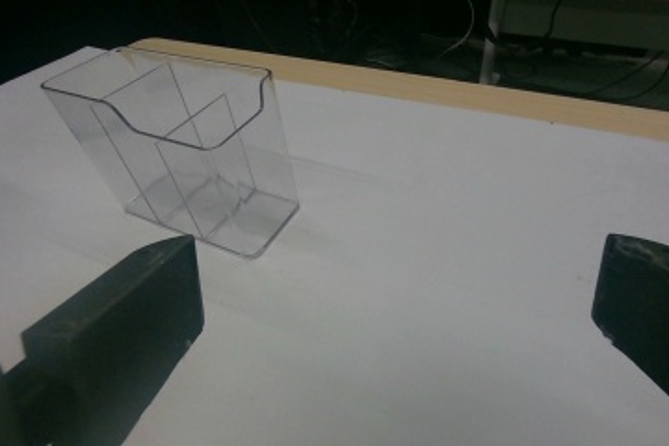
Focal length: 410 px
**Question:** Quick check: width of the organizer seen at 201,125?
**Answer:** 13.2 cm.

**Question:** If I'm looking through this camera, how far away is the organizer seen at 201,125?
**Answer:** 24.0 cm.

